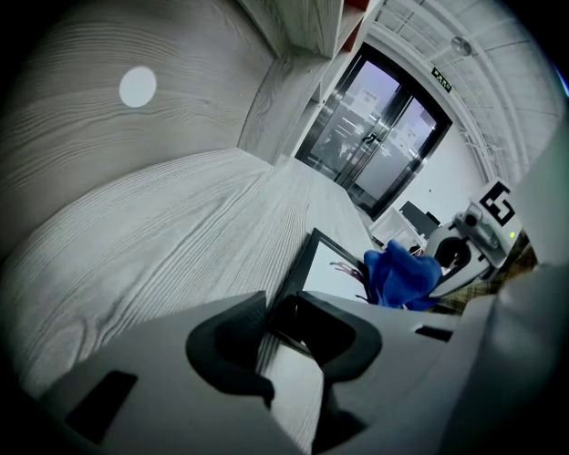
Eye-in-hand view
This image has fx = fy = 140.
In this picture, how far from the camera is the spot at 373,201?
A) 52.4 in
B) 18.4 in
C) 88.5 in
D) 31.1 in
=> C
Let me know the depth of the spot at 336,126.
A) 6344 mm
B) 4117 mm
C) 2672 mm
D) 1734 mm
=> D
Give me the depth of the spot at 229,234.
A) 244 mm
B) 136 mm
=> B
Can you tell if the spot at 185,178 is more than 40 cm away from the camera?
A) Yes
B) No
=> B
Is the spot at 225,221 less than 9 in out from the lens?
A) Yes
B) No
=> A
